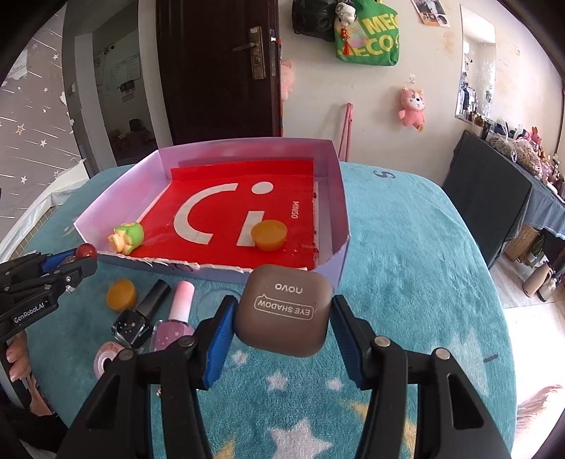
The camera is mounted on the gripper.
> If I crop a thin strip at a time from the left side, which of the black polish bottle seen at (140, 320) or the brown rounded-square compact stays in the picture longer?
the brown rounded-square compact
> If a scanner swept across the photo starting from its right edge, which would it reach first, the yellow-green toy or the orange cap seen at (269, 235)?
the orange cap
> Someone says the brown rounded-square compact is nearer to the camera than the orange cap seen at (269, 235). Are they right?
yes
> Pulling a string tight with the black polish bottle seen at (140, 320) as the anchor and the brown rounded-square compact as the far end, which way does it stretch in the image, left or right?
right
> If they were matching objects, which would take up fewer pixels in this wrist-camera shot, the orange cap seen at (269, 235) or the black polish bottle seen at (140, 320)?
the orange cap
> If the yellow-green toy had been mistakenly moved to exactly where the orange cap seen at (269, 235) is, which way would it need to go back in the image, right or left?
left
